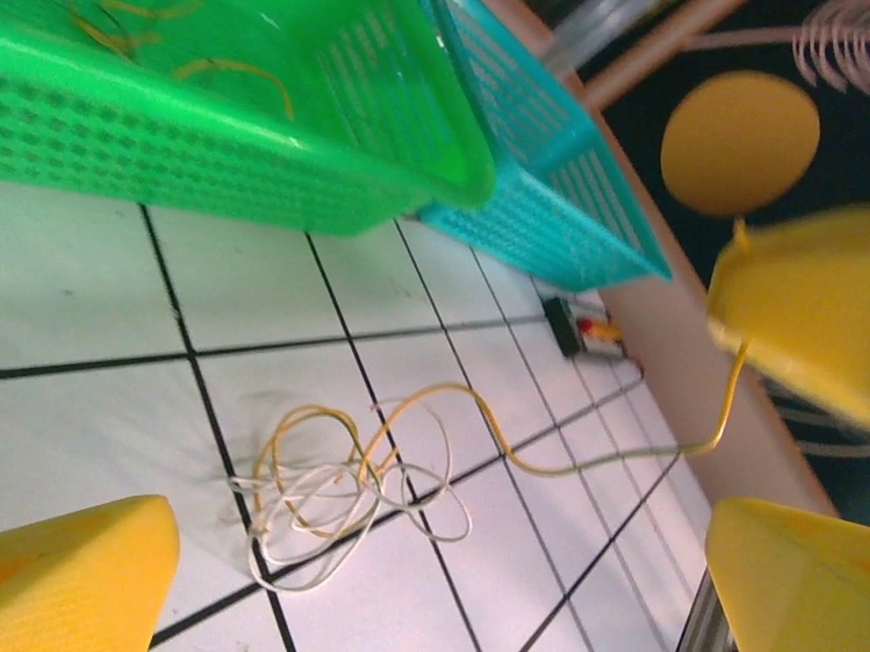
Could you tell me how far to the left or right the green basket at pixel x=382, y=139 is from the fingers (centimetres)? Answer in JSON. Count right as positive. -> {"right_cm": -3.8}
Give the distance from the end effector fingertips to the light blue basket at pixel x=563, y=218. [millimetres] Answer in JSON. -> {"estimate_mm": 382}
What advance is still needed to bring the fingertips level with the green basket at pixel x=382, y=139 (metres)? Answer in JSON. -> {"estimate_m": 0.327}
